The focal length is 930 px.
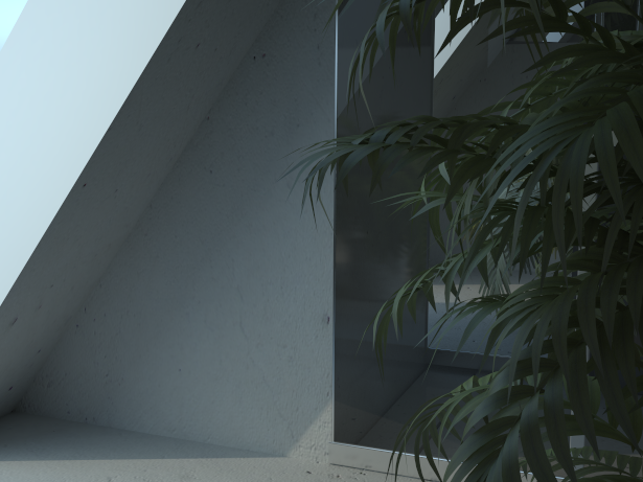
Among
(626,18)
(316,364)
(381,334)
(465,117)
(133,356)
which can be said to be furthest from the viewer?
(133,356)

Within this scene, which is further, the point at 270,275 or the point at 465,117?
the point at 270,275

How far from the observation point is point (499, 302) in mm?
976

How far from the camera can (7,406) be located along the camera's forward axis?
2.68m

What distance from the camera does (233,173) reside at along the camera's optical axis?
2.39 m

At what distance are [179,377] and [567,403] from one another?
1.64 m

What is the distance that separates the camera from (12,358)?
2447 millimetres

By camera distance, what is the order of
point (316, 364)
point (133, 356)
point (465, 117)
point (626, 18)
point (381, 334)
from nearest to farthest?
point (465, 117), point (381, 334), point (626, 18), point (316, 364), point (133, 356)

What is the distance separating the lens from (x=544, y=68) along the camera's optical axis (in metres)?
1.11

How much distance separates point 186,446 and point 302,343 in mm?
445

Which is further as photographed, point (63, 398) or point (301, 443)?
point (63, 398)

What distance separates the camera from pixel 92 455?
7.94 ft

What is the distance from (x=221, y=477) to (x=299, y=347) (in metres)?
0.38

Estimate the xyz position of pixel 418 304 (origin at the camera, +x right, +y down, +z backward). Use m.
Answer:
(0.23, 0.15, -2.27)

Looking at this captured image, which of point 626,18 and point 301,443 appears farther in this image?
point 301,443

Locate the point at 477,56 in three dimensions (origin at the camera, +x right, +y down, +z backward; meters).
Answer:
(0.35, -0.42, -2.14)

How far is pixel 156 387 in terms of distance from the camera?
2558 mm

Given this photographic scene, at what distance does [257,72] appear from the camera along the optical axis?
7.64 feet

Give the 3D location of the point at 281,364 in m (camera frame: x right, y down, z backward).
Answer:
(-0.10, 0.32, -2.42)

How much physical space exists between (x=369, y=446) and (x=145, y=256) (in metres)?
0.78

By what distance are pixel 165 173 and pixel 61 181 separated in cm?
42

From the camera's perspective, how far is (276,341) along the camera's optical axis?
7.91 feet

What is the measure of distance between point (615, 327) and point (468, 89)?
145cm
